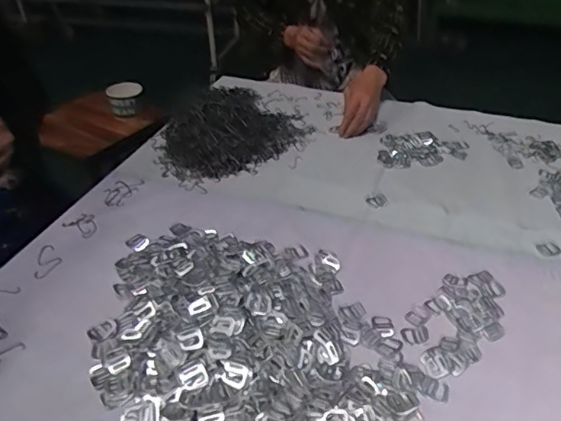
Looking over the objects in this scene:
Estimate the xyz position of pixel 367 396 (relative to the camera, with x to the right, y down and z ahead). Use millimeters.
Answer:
(96, 202, 577)

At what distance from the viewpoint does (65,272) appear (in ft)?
2.481

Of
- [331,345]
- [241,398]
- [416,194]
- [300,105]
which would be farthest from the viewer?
[300,105]

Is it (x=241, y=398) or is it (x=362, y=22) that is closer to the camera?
(x=241, y=398)

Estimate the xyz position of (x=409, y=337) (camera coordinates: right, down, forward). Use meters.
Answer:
(0.160, 0.156, 0.645)

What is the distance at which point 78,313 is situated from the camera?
687 mm

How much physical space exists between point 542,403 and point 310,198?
17.67 inches

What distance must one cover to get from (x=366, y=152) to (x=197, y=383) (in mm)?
560

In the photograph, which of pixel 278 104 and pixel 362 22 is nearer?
pixel 278 104

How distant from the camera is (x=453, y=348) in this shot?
0.628m

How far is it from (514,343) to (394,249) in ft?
0.683

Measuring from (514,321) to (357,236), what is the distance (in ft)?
0.822

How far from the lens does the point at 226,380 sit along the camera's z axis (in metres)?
0.567

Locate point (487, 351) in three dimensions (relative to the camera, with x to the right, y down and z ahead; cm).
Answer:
(25.1, 17.0, 62.6)

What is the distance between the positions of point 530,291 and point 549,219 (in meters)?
0.172

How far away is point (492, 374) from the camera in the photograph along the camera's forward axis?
23.61 inches

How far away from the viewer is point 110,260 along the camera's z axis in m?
0.762

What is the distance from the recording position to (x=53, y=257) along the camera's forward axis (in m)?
0.780

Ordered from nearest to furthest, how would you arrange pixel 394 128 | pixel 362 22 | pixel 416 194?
pixel 416 194, pixel 394 128, pixel 362 22

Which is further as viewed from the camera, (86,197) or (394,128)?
(394,128)

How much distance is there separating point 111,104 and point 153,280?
0.836 metres

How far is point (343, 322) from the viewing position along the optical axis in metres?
0.658

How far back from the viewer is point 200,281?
0.680 metres
